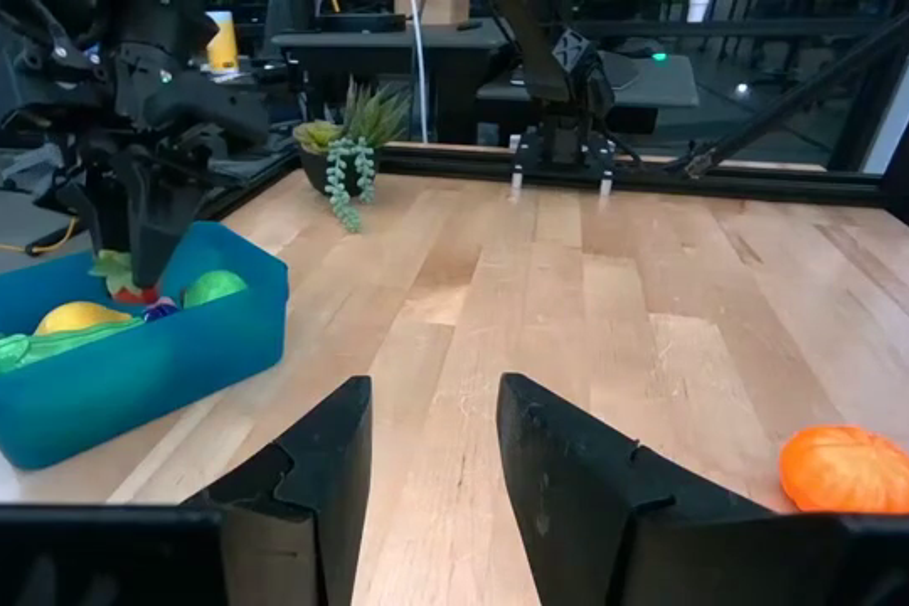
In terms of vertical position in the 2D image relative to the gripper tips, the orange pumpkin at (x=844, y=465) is further down.
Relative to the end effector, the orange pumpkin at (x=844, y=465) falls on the right.
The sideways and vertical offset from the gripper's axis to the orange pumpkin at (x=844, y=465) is 19.5cm right and 9.2cm down.
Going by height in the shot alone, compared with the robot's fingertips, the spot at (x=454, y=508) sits lower.
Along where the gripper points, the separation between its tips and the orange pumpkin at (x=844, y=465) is 10.5cm.
